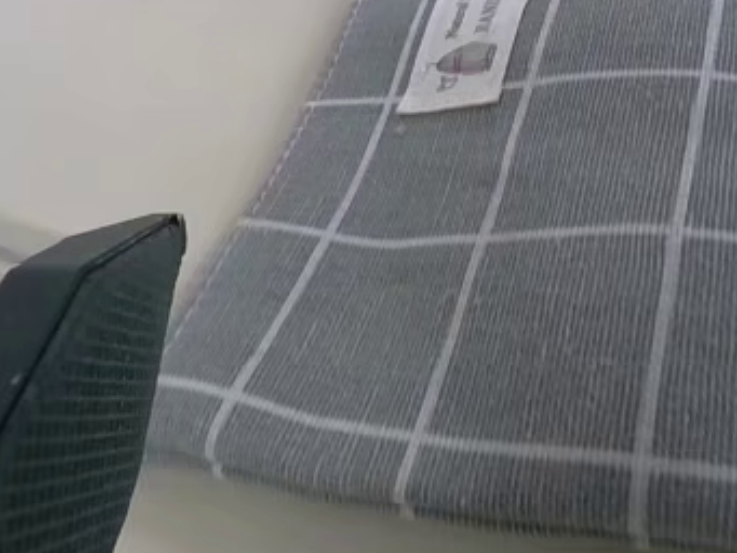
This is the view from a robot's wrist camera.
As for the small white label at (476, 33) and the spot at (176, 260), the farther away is the small white label at (476, 33).
